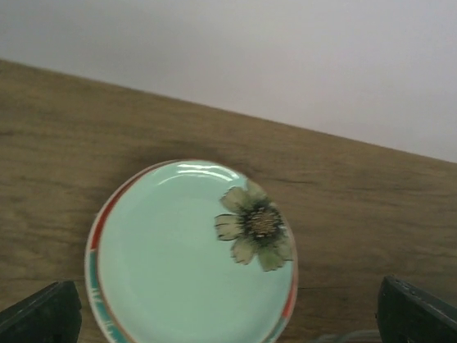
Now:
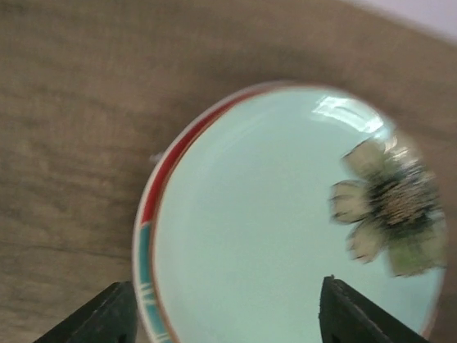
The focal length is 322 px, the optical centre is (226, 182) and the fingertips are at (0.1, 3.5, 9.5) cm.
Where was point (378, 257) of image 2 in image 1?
[253, 260]
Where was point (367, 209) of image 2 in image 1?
[240, 231]
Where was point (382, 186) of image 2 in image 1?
[247, 216]
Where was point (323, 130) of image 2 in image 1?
[204, 183]
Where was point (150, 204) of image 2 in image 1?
[94, 239]
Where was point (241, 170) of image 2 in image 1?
[152, 212]
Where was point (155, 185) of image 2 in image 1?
[97, 227]
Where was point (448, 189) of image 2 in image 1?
[302, 215]
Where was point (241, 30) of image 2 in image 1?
[150, 133]
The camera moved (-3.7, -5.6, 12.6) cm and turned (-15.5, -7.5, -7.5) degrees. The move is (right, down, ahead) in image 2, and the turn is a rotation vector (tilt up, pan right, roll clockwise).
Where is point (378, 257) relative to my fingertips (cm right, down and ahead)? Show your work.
Match in image 1: (253, 260)
Lens distortion: small
Corrected for the turn = (253, 260) rotated by (15.5, 7.5, 7.5) degrees = (290, 178)
Parallax in x = 290 - 378 = -88 px
Pixels from centre = 290 - 226 = 64 px
Depth = (focal length * move right - pixels from centre * move ahead) / parallax = (322 * (-3.7) - 64 * 12.6) / (-88) = (-1191.4 - 806.4) / (-88) = -1997.8 / (-88) = 22.7 cm
Right of the camera: about 10.9 cm
Down from the camera: about 5.3 cm
Offset = (right, down, depth) - fingertips = (10.9, 5.3, 22.7) - (0.1, 3.5, 9.5) = (10.8, 1.8, 13.2) cm
Would the fingertips close on that exact spot? no
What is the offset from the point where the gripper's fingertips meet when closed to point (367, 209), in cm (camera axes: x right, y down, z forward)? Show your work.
Match in image 1: (240, 231)
Lens distortion: small
Corrected for the turn = (240, 231) rotated by (15.5, 7.5, 7.5) degrees = (282, 148)
Parallax in x = 282 - 367 = -85 px
Pixels from centre = 282 - 226 = 56 px
Depth = (focal length * move right - pixels from centre * move ahead) / parallax = (322 * (-3.7) - 56 * 12.6) / (-85) = (-1191.4 - 705.6) / (-85) = -1897 / (-85) = 22.3 cm
Right of the camera = (x - centre x) * depth / focal length = (367 - 226) * 22.3 / 322 = 9.8 cm
Down from the camera = (y - centre y) * depth / focal length = (209 - 182) * 22.3 / 322 = 1.9 cm
Offset = (right, down, depth) - fingertips = (9.8, 1.9, 22.3) - (0.1, 3.5, 9.5) = (9.7, -1.6, 12.8) cm
Would the fingertips close on that exact spot? no
